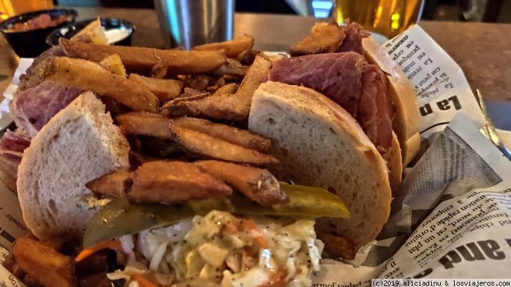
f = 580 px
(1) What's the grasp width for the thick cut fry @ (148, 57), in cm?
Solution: 1.3 centimetres
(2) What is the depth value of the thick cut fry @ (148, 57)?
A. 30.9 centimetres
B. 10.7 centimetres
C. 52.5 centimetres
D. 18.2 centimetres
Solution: A
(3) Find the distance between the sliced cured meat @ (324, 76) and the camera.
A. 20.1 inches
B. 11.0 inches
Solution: B
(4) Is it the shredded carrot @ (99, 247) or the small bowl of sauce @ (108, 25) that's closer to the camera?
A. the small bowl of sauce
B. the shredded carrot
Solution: B
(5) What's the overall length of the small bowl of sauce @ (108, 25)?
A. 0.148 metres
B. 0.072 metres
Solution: B
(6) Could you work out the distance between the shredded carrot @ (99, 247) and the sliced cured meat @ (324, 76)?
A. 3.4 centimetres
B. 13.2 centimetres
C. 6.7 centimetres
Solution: B
